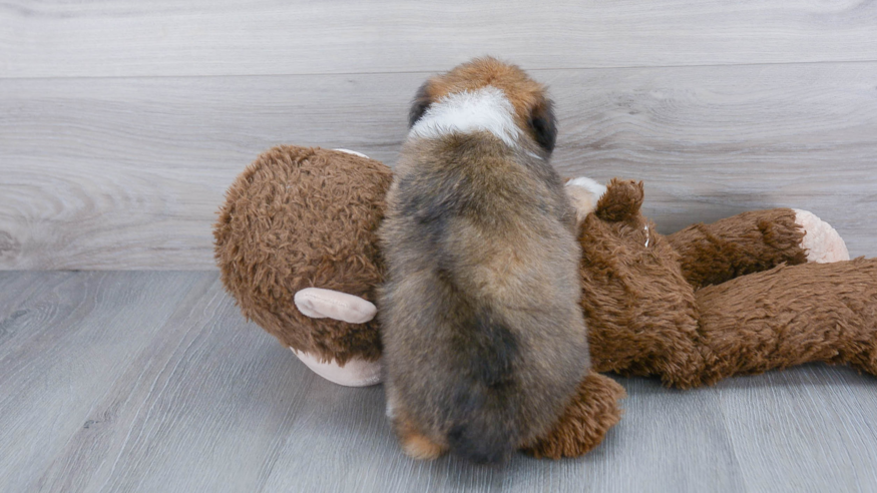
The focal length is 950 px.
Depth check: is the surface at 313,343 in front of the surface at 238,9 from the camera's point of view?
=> yes
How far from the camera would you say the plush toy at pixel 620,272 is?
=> 24.5in
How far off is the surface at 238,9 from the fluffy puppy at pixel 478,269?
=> 12.1in
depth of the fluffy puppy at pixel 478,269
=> 21.3in
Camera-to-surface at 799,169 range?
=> 28.8in
